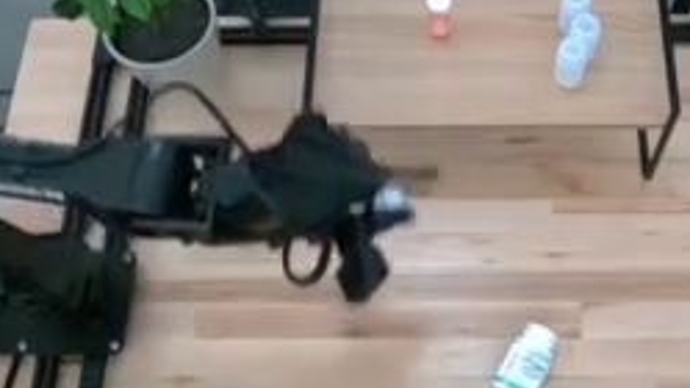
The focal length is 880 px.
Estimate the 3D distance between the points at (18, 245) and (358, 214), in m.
0.349
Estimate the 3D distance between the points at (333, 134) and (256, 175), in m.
0.116
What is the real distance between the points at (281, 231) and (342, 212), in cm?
5.5
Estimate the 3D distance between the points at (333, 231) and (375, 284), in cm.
6.7
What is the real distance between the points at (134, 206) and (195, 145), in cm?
6.9
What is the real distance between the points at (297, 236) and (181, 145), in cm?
12.9
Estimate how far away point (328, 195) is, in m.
0.743
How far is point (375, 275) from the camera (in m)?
0.746
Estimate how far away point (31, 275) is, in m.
0.872
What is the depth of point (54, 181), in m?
0.669
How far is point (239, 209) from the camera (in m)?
0.681
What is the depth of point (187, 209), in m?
0.695
